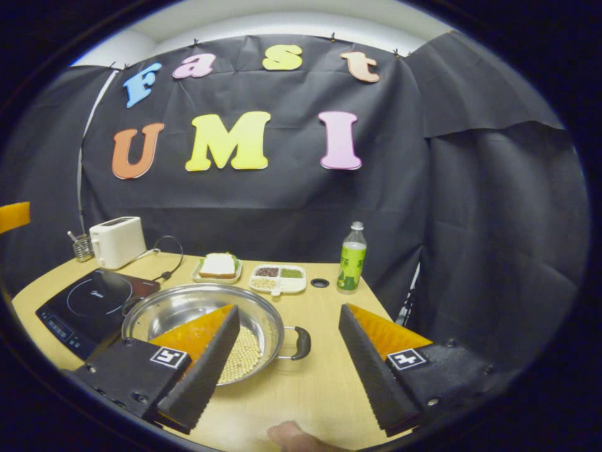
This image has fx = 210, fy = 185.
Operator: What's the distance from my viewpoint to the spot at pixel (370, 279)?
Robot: 87.6 centimeters
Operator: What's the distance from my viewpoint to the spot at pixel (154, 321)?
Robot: 25.8 centimeters
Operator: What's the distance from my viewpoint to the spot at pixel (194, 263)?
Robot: 62.3 centimeters
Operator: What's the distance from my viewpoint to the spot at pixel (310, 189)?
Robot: 79.5 centimeters
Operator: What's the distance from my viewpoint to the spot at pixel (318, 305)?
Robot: 45.3 centimeters
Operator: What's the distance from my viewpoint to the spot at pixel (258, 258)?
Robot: 83.6 centimeters
